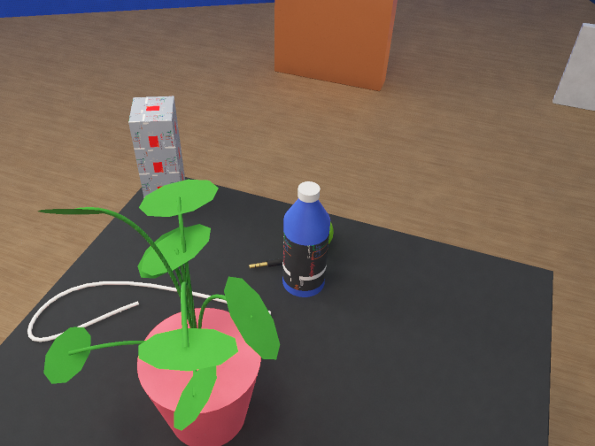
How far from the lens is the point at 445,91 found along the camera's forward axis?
2.649m

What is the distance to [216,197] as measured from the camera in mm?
1041

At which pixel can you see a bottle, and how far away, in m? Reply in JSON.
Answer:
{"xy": [305, 242], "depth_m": 0.790}

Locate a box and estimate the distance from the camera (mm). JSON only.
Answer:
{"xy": [156, 142], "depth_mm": 897}

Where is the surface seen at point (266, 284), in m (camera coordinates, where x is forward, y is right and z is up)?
(0.889, -0.049, -0.098)

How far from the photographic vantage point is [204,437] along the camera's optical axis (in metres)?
0.653

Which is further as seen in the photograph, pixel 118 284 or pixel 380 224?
pixel 380 224

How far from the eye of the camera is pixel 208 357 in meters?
0.355

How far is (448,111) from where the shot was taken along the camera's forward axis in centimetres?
251.6

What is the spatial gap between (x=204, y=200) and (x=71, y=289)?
43.6 cm

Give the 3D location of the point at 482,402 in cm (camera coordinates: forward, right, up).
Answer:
(75.1, 24.7, -23.9)

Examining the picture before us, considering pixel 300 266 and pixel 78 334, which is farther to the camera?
pixel 300 266

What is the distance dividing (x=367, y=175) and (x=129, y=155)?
94.9cm

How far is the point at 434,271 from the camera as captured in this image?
0.922 meters

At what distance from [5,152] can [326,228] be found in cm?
188.2

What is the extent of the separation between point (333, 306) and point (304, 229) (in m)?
0.152

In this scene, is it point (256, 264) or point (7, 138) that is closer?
point (256, 264)

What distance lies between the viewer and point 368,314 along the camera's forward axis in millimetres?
852

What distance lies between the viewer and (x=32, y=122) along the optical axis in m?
2.363
